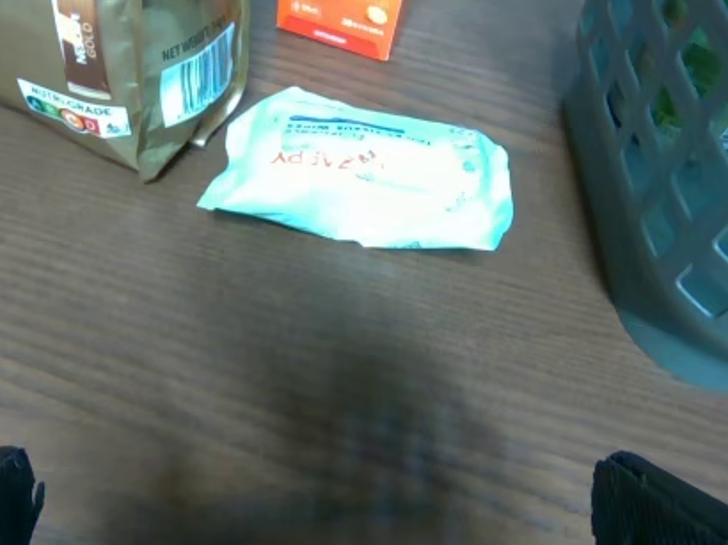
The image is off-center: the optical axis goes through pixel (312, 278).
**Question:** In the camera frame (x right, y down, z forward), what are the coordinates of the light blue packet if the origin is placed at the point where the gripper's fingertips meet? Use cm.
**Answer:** (2.9, -7.4, 13.9)

